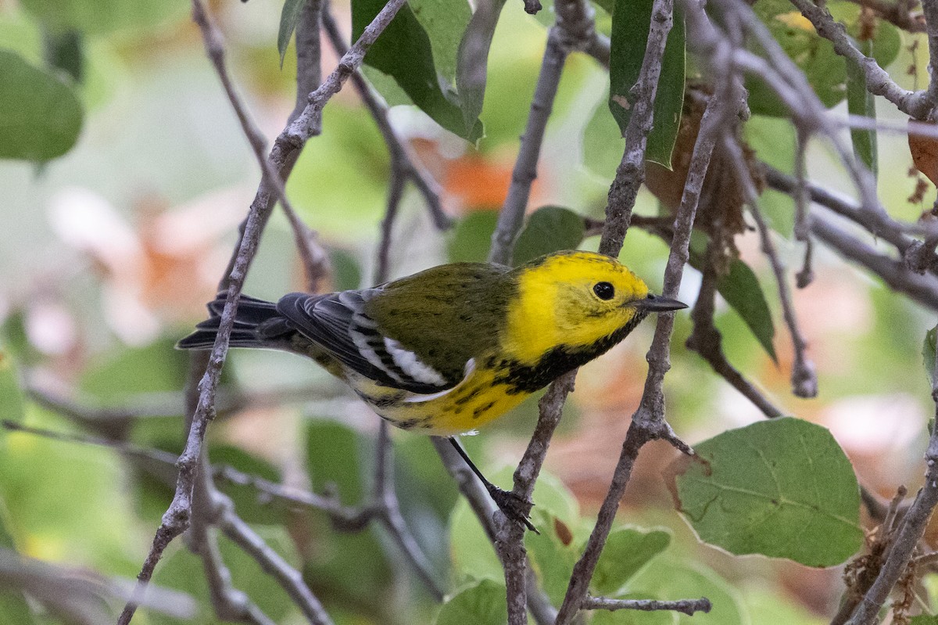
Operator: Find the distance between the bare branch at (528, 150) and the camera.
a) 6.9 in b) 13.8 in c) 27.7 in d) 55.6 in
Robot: b) 13.8 in
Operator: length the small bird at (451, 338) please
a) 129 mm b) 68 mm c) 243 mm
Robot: a) 129 mm
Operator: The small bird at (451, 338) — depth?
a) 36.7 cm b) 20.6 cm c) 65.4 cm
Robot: a) 36.7 cm
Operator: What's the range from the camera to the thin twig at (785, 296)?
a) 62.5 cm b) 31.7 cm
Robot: b) 31.7 cm
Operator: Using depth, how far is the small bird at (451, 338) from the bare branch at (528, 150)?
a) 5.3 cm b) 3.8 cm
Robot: a) 5.3 cm
